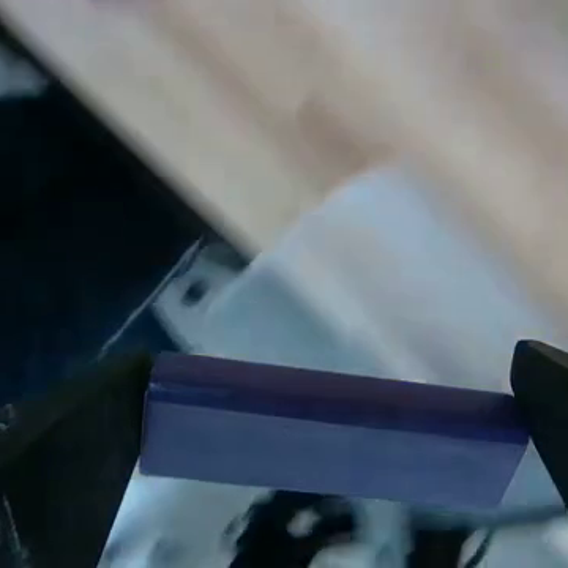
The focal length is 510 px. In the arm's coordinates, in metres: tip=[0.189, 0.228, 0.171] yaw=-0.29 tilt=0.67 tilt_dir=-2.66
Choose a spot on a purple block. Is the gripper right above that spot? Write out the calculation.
Purple block: at (332, 429)
Where the gripper would land: (347, 368)
Offset right in the image ≈ 0.005 m (as if seen from straight overhead; perspective puts the point's pixel left of the landing spot)
Offset up in the image ≈ 0.002 m
Image right, in the arm's axes = (cos(yaw), sin(yaw)) = (cos(-0.29), sin(-0.29)) = (0.958, -0.286)
Image up, in the arm's axes = (-sin(yaw), cos(yaw)) = (0.286, 0.958)
Move = offset right × image right + offset up × image up = 0.005 × (0.958, -0.286) + 0.002 × (0.286, 0.958) = (0.005, 0.000) m
Goal = tip + move = (0.189, 0.228) + (0.005, 0.000) = (0.194, 0.228) m
Length of the move = √(0.005² + 0.000²) = 0.005 m
Lined up (within 0.02 m)? 0.005 < 0.02, so yes
